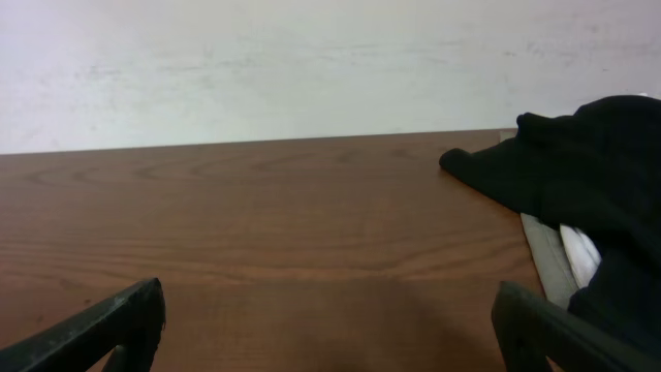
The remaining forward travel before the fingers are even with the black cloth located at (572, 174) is 29.0 cm.
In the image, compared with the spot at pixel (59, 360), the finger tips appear higher.
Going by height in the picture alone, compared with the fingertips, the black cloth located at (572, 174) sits higher.
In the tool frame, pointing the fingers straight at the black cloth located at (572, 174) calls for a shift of 28.5 cm to the right and 7.9 cm down.
